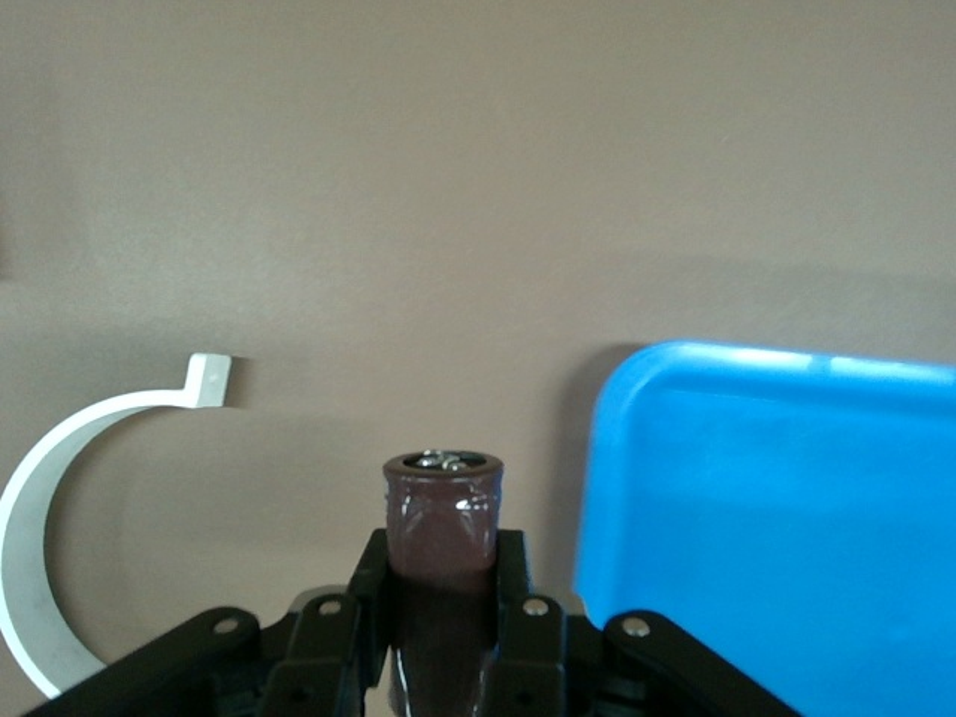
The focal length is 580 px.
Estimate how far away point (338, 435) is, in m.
0.285
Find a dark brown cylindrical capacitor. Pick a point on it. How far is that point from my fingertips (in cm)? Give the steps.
Where the fingertips would meet: pixel (446, 583), depth ≈ 16.4 cm
Dark brown cylindrical capacitor: pixel (442, 492), depth ≈ 13.1 cm
Forward = object depth - fingertip depth = 13.1 - 16.4 = -3.3 cm
Right of the fingertips ≈ 0.1 cm
Down from the fingertips ≈ -3.3 cm
Straight-line distance = sqrt(forward^2 + right^2 + down^2) = sqrt((-3.3)^2 + 0.1^2 + (-3.3)^2) = 4.7 cm
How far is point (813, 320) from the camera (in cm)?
27.9
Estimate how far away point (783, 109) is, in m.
0.275
